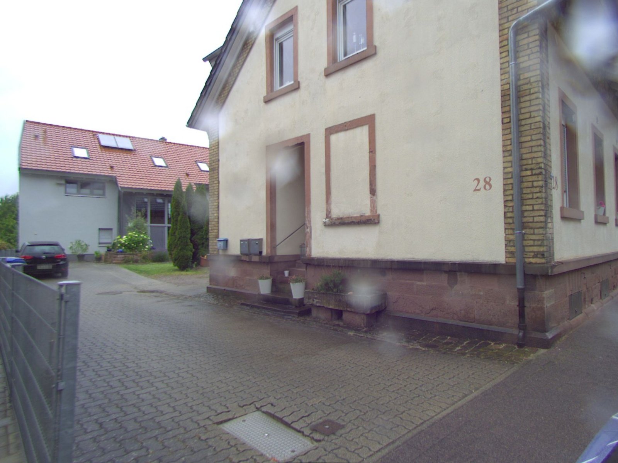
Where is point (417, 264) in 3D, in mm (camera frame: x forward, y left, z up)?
(6575, -1865, -552)

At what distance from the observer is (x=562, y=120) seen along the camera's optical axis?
19.9 feet

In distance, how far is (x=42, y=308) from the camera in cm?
886

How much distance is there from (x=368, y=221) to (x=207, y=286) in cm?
636

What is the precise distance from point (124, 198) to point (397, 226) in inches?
975

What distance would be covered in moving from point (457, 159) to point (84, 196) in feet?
88.2

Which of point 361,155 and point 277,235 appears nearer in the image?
point 361,155

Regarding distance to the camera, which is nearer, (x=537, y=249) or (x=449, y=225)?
(x=537, y=249)

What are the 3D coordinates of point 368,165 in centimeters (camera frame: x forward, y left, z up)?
(756, -117, 126)

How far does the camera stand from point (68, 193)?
26.1 meters

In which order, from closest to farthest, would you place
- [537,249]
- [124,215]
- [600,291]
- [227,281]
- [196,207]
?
[537,249] < [600,291] < [227,281] < [196,207] < [124,215]

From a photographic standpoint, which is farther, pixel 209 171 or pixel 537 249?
pixel 209 171

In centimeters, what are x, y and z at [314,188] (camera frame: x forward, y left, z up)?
(862, -12, 92)

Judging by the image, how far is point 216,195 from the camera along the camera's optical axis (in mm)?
11629

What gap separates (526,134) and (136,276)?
52.1 ft

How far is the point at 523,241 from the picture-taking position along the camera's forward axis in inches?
211

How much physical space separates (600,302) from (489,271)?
11.7ft

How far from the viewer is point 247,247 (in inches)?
404

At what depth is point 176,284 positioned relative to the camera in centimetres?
1411

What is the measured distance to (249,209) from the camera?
1043 centimetres

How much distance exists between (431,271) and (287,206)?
15.4ft

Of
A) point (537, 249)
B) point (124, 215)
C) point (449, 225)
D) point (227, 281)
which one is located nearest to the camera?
point (537, 249)

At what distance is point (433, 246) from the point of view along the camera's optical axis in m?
6.48
